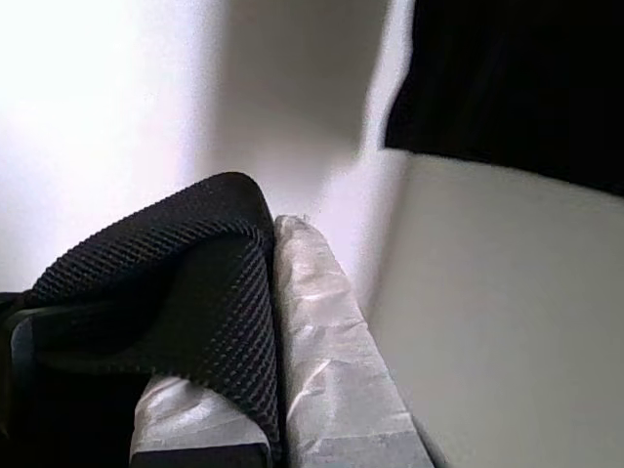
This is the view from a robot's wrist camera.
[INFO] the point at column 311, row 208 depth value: 0.64 meters.
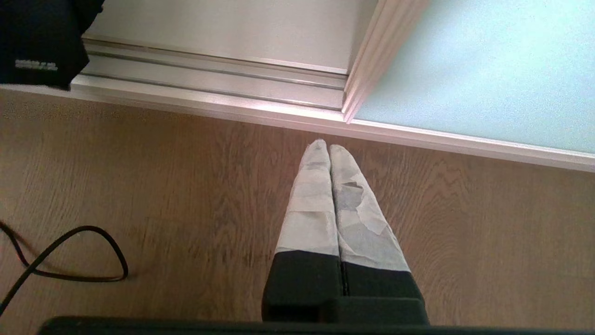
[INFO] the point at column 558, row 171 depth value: 0.63 meters.
